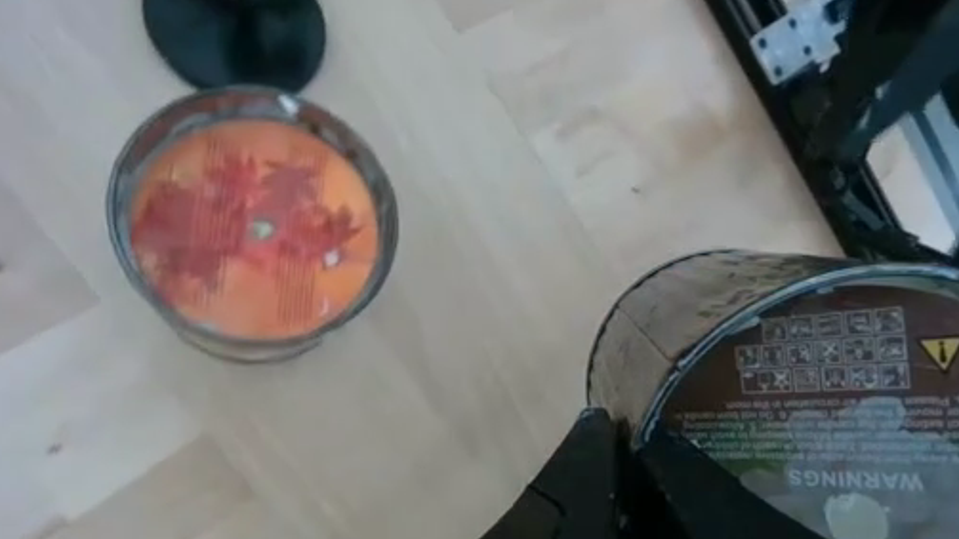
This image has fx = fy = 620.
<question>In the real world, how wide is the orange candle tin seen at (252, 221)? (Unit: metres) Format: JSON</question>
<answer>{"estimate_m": 0.078}</answer>
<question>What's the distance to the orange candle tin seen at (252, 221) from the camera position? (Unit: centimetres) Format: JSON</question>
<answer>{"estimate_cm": 18.9}</answer>
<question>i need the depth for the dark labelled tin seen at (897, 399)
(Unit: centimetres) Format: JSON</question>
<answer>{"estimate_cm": 10.9}</answer>
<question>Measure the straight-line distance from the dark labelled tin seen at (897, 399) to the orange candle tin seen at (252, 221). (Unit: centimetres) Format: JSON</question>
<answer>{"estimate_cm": 17.8}</answer>
